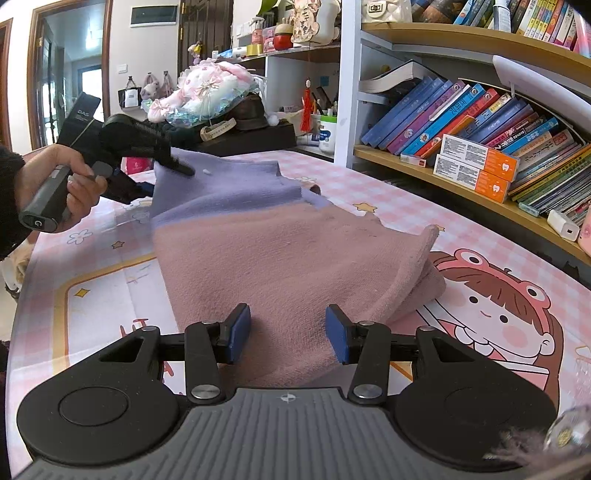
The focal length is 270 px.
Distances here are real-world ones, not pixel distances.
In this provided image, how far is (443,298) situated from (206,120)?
2.196 ft

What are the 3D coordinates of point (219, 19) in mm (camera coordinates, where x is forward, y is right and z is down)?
(1332, -444, -1502)

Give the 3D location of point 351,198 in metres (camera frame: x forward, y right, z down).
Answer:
(0.409, 0.098, -0.073)

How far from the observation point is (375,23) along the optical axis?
0.40 metres

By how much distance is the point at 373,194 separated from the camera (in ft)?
1.42

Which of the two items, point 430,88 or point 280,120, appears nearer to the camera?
point 430,88

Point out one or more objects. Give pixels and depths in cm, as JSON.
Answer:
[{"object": "cartoon-printed tablecloth", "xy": [498, 314], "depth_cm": 19.0}, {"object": "pink checked table", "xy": [370, 191], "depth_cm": 44.3}, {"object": "bookshelf", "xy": [461, 129], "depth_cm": 40.8}]

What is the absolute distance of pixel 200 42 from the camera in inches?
63.30

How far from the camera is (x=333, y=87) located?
0.87 metres

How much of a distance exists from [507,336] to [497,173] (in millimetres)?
301

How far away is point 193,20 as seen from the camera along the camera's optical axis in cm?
160.8

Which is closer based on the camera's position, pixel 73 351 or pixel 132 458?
pixel 132 458

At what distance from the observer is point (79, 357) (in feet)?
0.45

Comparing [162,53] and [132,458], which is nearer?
[132,458]

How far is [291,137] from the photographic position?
2.399 feet

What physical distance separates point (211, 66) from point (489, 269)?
798mm

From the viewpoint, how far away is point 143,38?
5.720ft

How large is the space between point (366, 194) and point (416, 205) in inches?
3.29
